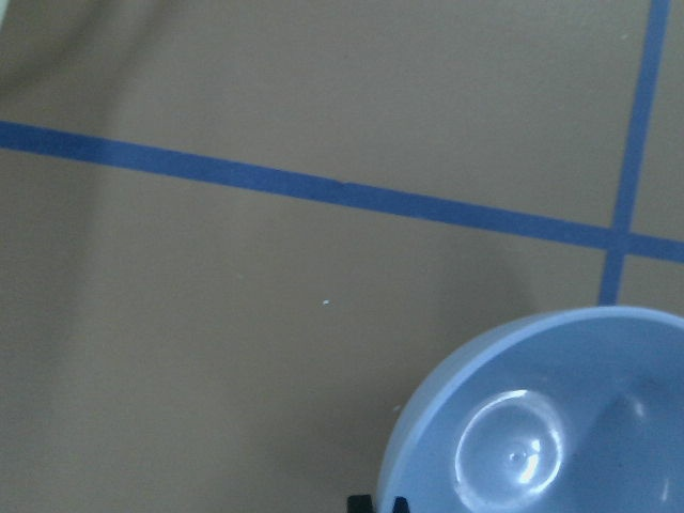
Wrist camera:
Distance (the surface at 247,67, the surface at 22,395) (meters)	0.15
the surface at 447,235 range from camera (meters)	0.20
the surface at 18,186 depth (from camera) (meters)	0.18
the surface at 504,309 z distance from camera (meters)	0.21
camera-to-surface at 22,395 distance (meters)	0.18
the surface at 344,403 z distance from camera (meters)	0.20
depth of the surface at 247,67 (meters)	0.19
